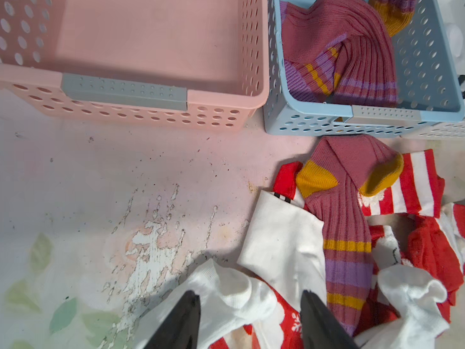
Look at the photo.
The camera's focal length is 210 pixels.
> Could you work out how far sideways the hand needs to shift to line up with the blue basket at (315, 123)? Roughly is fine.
I'd say 7 centimeters right.
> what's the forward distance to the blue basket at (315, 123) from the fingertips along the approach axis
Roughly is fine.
17 centimeters from the fingertips.
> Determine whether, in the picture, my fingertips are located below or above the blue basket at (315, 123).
The fingertips appear below the blue basket at (315, 123) in the picture.
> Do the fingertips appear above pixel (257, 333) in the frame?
Yes.
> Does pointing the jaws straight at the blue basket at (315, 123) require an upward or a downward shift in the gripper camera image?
Go up.
